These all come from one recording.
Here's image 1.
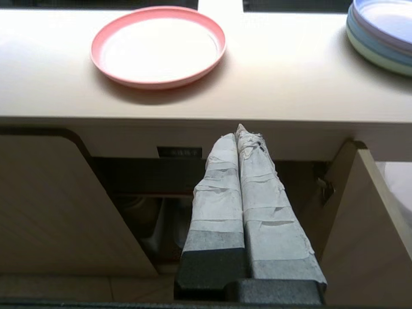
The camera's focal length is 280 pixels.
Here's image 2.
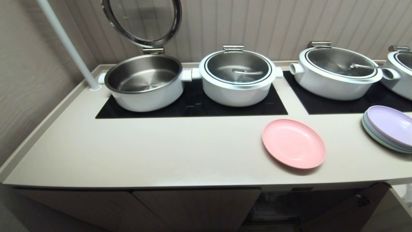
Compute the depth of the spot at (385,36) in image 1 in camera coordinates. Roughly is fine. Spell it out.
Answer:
Thirty-six centimetres.
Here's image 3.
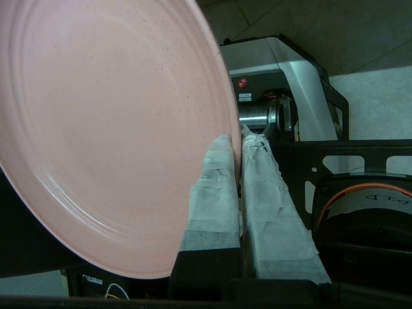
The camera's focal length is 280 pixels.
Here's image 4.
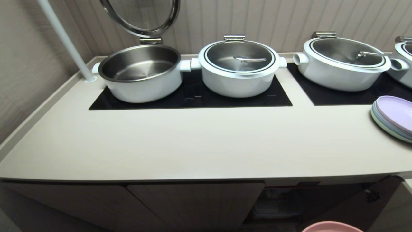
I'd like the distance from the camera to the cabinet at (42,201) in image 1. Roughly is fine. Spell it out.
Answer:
Fifty-four centimetres.
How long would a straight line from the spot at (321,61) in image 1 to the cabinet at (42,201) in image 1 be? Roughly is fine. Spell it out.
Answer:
Fifty-six centimetres.
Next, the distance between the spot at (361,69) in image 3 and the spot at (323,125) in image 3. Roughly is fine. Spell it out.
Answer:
Thirty-one centimetres.
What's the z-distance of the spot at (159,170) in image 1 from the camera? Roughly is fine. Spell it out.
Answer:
Seventy-six centimetres.
